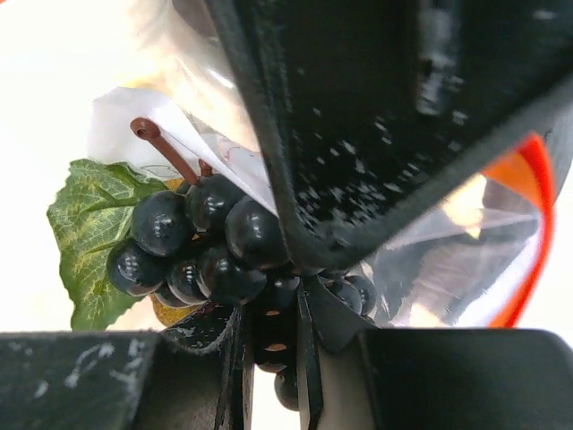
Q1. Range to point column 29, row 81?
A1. Around 25.6 cm

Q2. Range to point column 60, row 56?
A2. Around 27.0 cm

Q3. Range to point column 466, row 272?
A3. Around 32.4 cm

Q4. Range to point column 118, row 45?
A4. Around 29.6 cm

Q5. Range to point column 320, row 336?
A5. Around 7.2 cm

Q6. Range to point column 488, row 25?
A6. Around 3.7 cm

